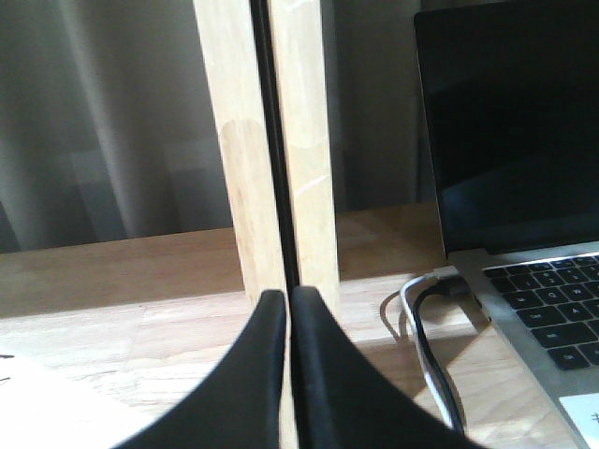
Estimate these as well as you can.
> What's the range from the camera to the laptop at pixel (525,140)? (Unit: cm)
40.1 cm
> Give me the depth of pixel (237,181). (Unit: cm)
18.3 cm
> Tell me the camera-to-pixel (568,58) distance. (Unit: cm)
39.7 cm
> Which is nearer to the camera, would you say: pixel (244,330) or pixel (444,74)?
Pixel (244,330)
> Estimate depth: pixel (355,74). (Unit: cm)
53.5 cm
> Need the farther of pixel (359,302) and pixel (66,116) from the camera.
Pixel (66,116)
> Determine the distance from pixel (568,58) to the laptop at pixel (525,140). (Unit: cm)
7.8 cm
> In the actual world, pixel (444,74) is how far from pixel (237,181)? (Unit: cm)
29.1 cm
